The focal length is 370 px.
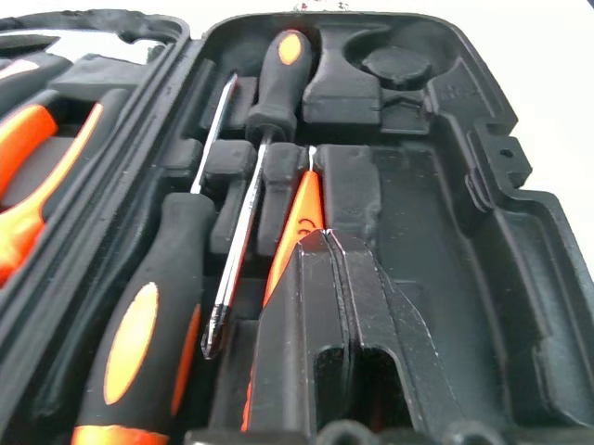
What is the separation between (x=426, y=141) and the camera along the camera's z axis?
0.16 m

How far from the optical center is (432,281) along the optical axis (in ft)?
0.40

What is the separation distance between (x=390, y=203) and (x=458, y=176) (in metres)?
0.03

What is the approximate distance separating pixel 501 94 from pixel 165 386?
0.16 m

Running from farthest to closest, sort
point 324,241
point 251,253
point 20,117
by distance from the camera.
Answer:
1. point 20,117
2. point 251,253
3. point 324,241

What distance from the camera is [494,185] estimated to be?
12.0 cm

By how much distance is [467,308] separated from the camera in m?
0.12

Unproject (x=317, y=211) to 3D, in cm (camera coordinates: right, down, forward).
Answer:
(0.7, -0.4, 12.1)

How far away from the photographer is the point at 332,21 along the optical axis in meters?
0.21

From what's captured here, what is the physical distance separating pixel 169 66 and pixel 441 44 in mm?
139

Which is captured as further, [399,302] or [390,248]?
[390,248]

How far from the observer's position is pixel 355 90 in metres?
0.16

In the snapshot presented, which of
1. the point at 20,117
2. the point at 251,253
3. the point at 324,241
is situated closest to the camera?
the point at 324,241

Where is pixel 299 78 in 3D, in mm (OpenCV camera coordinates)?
(2, -68, 171)

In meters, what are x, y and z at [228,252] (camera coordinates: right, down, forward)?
(-0.021, 0.009, 0.115)

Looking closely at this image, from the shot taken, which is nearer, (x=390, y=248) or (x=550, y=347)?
(x=550, y=347)

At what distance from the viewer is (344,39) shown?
196 millimetres

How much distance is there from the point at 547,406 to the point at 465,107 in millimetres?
113

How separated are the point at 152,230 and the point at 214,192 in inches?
1.04

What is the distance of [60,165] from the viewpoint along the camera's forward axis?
134 millimetres

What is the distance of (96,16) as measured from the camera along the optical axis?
0.705 ft

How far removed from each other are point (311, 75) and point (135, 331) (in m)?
0.14

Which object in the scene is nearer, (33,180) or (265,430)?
(265,430)
